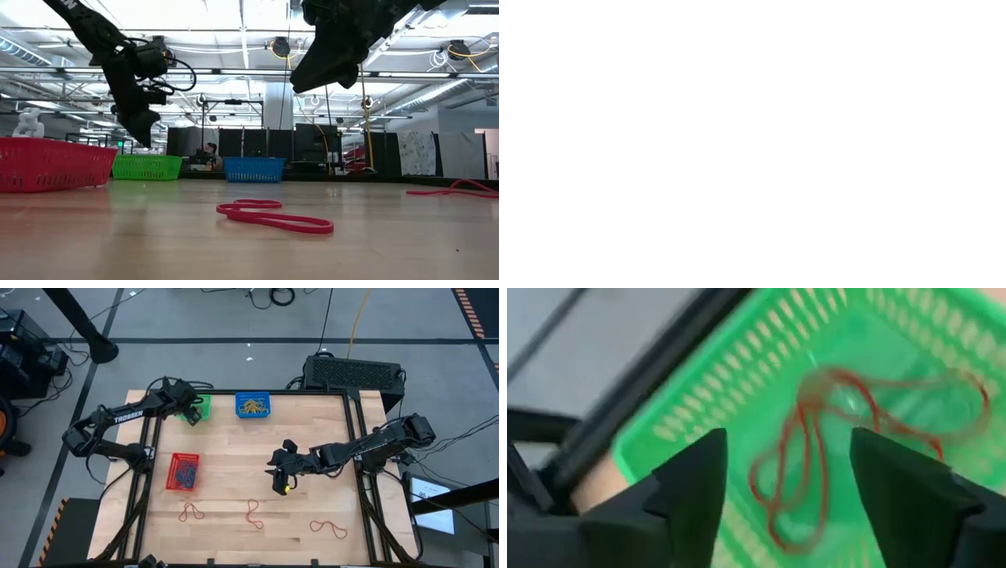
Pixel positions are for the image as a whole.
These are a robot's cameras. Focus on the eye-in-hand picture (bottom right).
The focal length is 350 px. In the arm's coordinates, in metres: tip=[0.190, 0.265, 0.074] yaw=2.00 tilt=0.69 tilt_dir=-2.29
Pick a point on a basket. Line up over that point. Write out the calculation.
Basket: pixel (918, 311)
Going straight down, the gripper lands at: (825, 464)
Offset right in the picture ≈ 0.047 m
Offset up in the picture ≈ 0.060 m
Picture right, in the arm's axes = (cos(yaw), sin(yaw)) = (cos(2.00), sin(2.00)) = (-0.416, 0.909)
Picture up, in the arm's axes = (-sin(yaw), cos(yaw)) = (-0.909, -0.416)
Move = offset right · picture right + offset up · picture up = 0.047 · (-0.416, 0.909) + 0.060 · (-0.909, -0.416) = (-0.074, 0.018) m
Target = tip + move = (0.190, 0.265) + (-0.074, 0.018) = (0.116, 0.283) m
Distance to move = √((-0.074)² + 0.018²) = 0.076 m
Lined up before moving (within 0.02 m)? 0.076 ≥ 0.02, so no
